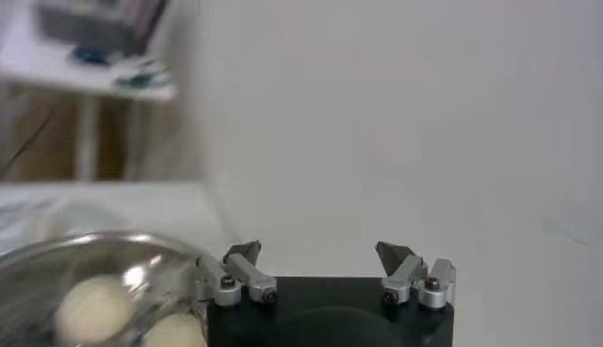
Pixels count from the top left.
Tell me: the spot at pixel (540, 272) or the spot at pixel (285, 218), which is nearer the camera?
the spot at pixel (540, 272)
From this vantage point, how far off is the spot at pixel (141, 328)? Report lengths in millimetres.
376 mm
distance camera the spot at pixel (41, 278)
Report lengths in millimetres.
365 mm
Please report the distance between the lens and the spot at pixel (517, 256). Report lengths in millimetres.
296 mm
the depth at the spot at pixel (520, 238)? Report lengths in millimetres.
294 mm
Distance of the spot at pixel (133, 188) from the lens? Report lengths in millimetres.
818 mm
